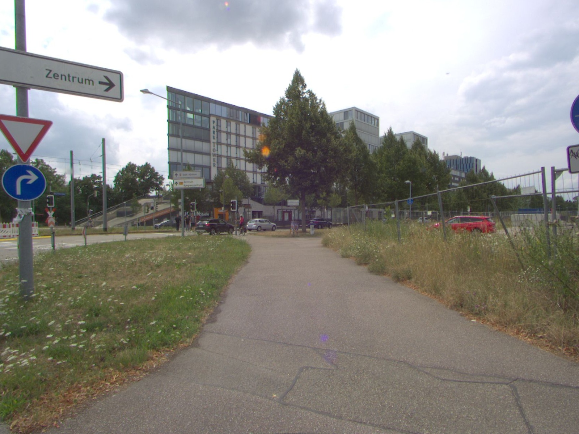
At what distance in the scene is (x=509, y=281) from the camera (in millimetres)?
5659

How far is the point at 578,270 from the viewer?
4672mm

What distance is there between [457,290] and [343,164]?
30.0m

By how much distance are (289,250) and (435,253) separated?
32.2ft

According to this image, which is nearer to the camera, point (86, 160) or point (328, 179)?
point (328, 179)

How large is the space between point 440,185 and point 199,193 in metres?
41.8

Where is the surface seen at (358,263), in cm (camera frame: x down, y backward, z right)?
(136, -1072, 209)

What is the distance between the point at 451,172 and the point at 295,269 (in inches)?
2043

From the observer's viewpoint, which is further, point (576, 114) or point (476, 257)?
point (476, 257)

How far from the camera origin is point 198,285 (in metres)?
7.23

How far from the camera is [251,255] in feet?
47.3

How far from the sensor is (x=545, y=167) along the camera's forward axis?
193 inches

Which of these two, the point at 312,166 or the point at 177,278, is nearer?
the point at 177,278

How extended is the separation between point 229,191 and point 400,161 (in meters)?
27.6

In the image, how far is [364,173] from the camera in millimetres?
39564

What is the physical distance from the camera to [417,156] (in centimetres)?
4766

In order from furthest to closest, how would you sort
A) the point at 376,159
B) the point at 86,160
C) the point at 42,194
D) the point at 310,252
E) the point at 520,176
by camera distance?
the point at 376,159, the point at 86,160, the point at 310,252, the point at 42,194, the point at 520,176

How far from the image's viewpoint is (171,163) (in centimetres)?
7781

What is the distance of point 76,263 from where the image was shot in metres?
9.87

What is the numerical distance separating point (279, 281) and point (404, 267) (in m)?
2.85

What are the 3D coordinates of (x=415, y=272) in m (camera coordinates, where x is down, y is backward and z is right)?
(1.11, -7.38, 2.63)

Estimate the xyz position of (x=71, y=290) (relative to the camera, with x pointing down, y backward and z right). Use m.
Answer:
(1.16, -5.81, -3.58)

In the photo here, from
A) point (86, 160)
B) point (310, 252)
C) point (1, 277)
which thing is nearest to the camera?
point (1, 277)
